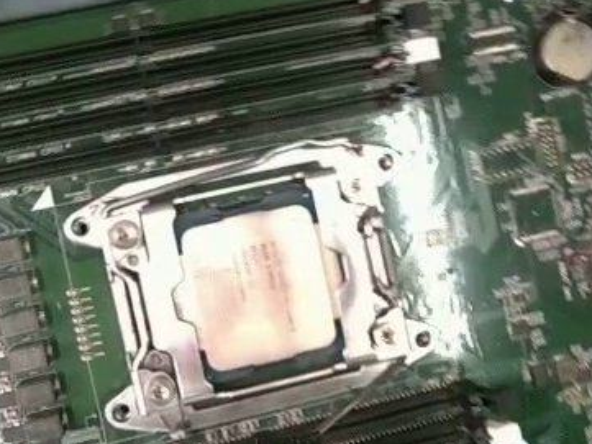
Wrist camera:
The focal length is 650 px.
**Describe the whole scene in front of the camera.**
A green circuit board fills the view, with a processor seated in a silver metal socket frame near the middle. Long dark slots run across the top and along the bottom, and a round silver coin-like part sits in the upper right corner. Small electronic components are scattered over the right side, and light glares off the board beside the socket.

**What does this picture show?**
It shows a close view of a green computer motherboard with a processor in its metal socket.

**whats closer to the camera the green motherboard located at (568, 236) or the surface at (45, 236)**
the surface at (45, 236)

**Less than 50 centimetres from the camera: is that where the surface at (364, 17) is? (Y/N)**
Y

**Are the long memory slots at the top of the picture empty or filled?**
They look empty

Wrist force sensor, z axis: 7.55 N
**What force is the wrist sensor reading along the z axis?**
The wrist sensor reads 7.55 N along the z axis.

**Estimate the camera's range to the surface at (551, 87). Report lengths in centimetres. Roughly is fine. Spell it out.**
twenty-one centimetres

